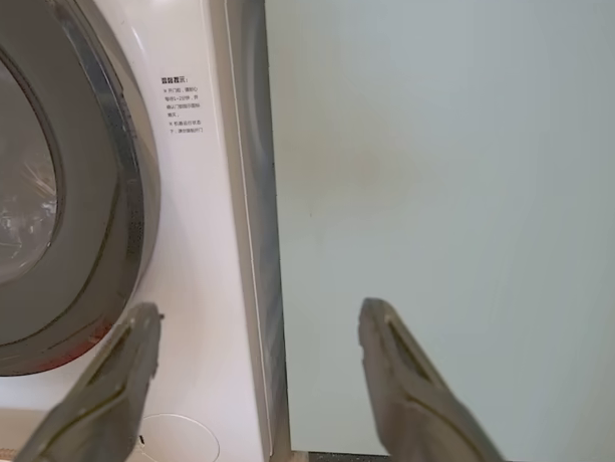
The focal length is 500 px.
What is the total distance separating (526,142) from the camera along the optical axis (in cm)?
42.6

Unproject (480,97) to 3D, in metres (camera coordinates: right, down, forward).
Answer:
(0.137, -0.106, 0.410)

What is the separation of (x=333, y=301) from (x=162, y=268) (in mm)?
179

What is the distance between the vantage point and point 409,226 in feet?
1.522

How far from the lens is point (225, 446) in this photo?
615mm

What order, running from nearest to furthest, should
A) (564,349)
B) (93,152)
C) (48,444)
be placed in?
1. (48,444)
2. (93,152)
3. (564,349)

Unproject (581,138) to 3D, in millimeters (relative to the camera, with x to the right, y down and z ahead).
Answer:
(222, -75, 424)

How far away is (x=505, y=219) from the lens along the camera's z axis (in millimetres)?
459

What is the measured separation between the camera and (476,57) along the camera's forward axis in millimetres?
395

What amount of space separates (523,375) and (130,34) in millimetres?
509

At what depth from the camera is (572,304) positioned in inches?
19.64

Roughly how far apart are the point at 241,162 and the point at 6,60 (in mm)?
214

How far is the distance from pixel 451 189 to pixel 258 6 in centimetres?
22.5

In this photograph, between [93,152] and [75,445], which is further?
[93,152]

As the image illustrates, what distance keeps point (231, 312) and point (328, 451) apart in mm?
238

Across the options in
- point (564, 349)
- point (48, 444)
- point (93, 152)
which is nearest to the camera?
point (48, 444)

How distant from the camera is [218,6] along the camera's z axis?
0.379m

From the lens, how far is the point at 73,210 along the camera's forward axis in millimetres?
437

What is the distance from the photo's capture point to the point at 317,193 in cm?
45.1

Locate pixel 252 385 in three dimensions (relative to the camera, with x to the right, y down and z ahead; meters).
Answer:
(-0.065, 0.179, 0.561)

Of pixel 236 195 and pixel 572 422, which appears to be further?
pixel 572 422

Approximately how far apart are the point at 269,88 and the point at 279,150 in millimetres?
53

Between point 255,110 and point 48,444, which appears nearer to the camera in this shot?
point 48,444
